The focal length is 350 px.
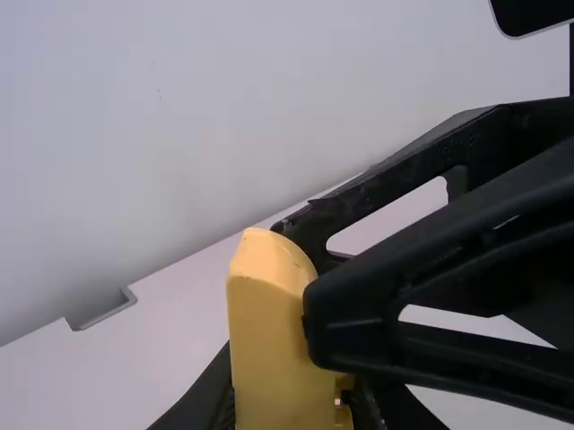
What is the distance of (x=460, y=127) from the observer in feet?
0.327

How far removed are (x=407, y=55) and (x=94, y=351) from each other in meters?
0.687

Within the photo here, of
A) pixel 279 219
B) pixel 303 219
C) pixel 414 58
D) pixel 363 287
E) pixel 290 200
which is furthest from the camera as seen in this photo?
pixel 414 58

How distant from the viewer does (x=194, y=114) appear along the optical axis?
405 millimetres

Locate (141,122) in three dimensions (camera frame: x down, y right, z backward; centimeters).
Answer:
(-10.1, -16.1, -36.5)

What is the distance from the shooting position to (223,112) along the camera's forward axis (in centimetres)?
43.5

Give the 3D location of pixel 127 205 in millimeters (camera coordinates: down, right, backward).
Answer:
(-14, -188, -392)

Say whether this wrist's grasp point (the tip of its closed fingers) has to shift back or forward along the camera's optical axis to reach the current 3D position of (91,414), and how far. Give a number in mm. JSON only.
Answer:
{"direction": "forward", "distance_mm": 187}

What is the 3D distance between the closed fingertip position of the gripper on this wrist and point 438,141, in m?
0.069

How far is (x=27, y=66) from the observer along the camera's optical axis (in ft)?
0.921

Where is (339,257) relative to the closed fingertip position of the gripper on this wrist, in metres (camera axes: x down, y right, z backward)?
(-0.023, 0.012, -0.004)

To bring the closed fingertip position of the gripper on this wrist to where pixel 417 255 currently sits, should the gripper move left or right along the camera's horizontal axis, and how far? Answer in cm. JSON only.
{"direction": "right", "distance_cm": 1.9}

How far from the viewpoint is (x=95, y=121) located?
33.3 cm

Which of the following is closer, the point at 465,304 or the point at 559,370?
the point at 559,370

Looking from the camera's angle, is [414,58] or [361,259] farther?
[414,58]

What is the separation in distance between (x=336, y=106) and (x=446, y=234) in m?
0.568

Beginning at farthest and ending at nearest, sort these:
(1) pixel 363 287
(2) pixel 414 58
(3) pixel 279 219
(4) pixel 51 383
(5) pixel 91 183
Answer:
(2) pixel 414 58 → (3) pixel 279 219 → (5) pixel 91 183 → (4) pixel 51 383 → (1) pixel 363 287

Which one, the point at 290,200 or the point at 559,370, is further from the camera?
the point at 290,200

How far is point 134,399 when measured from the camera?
0.966 feet

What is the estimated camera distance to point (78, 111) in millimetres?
320

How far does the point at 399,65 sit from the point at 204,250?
50.2 cm

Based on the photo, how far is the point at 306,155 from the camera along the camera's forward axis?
58.3 centimetres

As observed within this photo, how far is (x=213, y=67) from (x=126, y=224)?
0.677 ft

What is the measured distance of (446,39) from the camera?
719 millimetres

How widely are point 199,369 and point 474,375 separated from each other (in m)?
0.308

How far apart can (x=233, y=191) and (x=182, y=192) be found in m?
0.081

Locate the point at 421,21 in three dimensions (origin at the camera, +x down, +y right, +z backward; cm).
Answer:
(-36.8, 23.8, -64.9)
